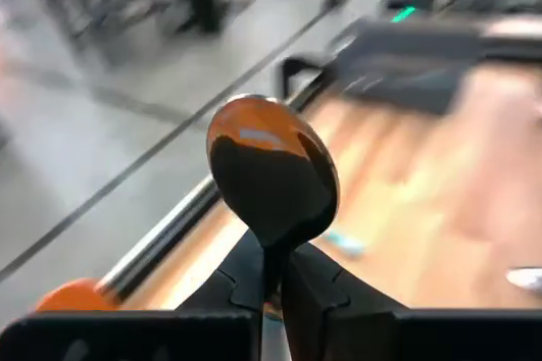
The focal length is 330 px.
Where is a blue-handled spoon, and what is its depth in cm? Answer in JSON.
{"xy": [273, 178], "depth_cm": 8.4}
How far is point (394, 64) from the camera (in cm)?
59.3
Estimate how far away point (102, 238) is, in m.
1.68
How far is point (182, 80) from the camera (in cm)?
286.4
